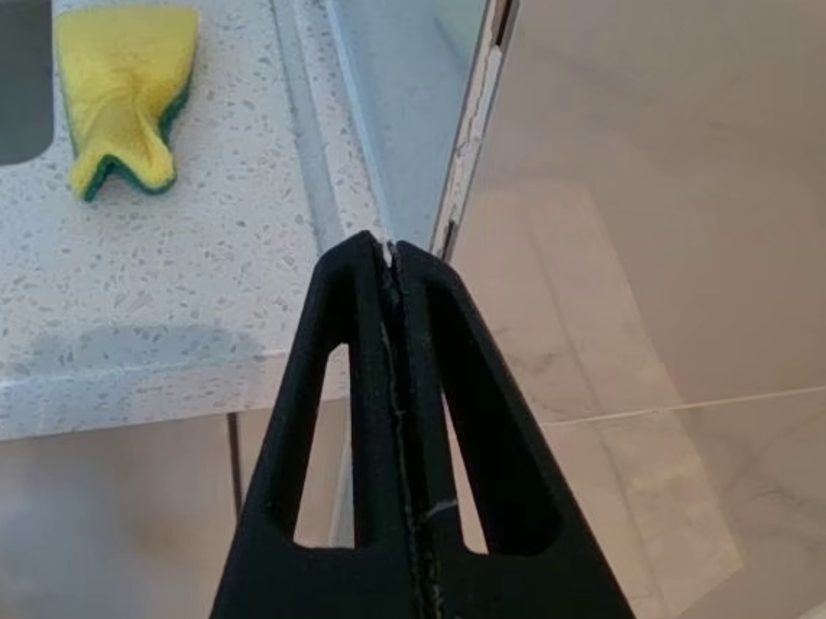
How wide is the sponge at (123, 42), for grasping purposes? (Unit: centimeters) ~4.7 centimeters
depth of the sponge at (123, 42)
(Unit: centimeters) ~38.4 centimeters
